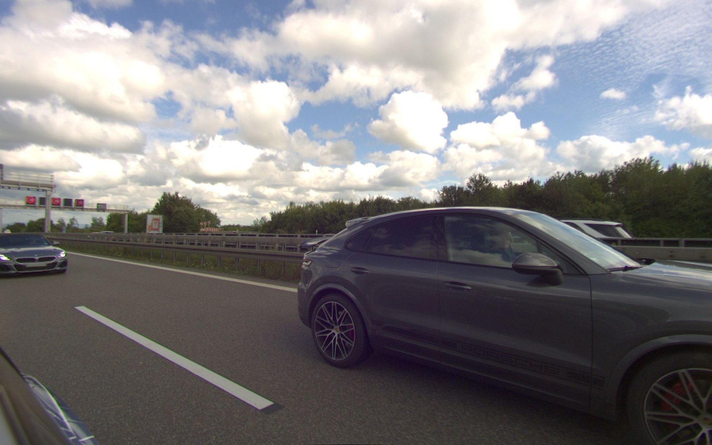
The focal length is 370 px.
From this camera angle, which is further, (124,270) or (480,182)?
(480,182)

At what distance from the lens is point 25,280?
437 inches

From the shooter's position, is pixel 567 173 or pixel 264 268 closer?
pixel 264 268

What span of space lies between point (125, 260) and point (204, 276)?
32.4 ft

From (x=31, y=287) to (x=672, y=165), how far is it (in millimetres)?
75358

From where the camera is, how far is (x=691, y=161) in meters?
60.3

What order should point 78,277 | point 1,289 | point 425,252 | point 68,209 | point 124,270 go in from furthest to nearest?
point 68,209 → point 124,270 → point 78,277 → point 1,289 → point 425,252

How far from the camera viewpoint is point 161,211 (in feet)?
257

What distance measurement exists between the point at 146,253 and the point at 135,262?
332 cm

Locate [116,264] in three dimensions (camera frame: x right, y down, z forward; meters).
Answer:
(-10.25, 1.83, 16.20)

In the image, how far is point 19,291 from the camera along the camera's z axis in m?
9.08

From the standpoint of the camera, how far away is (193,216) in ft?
235

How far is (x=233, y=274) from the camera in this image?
12286 mm

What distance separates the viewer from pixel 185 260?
17122 millimetres

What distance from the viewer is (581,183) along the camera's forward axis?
67425mm

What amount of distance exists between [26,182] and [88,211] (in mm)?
44176

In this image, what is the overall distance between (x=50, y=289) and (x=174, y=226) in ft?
237

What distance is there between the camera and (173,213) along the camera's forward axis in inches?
2790

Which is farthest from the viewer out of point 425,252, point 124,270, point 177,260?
point 177,260

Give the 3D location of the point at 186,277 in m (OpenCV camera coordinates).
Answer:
(-5.07, 1.69, 11.46)

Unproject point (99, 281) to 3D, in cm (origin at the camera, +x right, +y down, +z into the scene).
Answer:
(-727, 170, 1074)

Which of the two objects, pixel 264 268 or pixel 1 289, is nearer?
pixel 1 289

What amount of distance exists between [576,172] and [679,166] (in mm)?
15860
